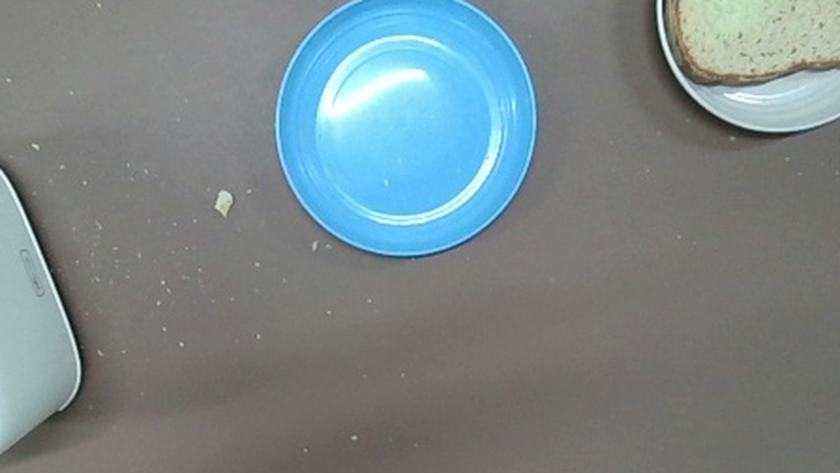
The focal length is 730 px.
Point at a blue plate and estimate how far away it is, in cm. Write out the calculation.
Location: (405, 122)
Edges: (313, 215), (500, 28)
Size in pixels = sqrt((500 - 313)^2 + (215 - 28)^2) = 264 px
Real size ≈ 19.9 cm
Distance from the camera = focal length * real size / size in pixels = 730 * 19.9 / 264 = 55.0 cm
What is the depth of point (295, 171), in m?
0.567
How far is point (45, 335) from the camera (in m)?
0.551
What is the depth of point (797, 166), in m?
0.581
